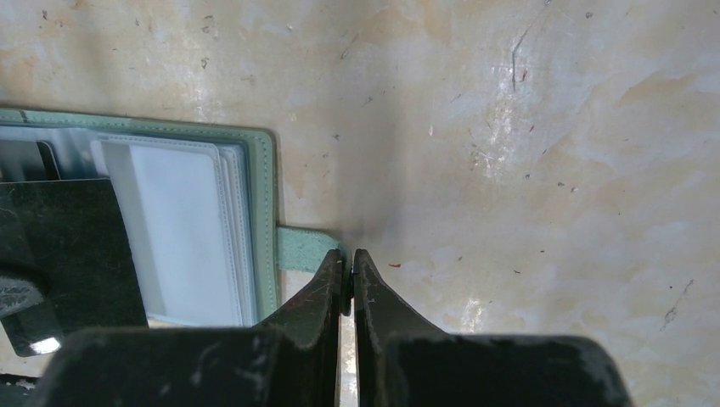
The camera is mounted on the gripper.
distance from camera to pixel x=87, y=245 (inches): 6.2
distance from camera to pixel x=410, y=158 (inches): 5.5
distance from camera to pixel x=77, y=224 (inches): 6.0
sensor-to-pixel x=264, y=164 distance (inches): 5.7
